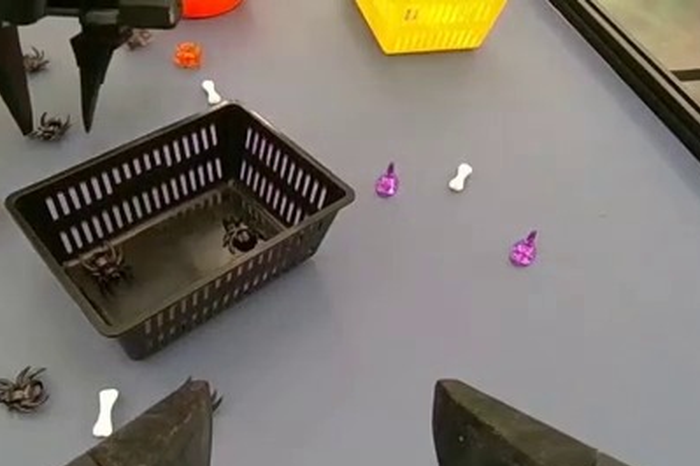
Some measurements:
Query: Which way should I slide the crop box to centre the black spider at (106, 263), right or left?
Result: left
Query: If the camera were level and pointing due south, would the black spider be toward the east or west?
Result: east
